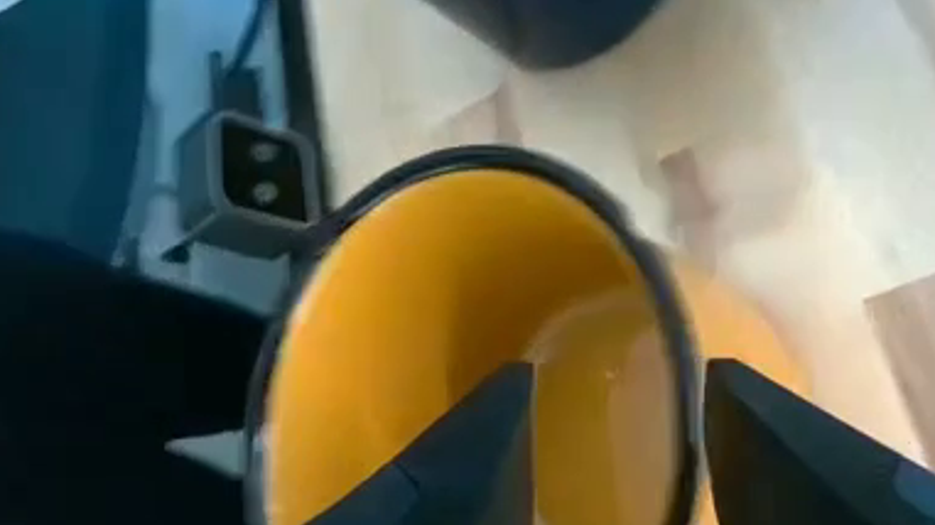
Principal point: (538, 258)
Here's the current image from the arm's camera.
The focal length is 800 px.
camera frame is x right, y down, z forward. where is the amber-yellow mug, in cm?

(-1.5, 0.3, 20.0)

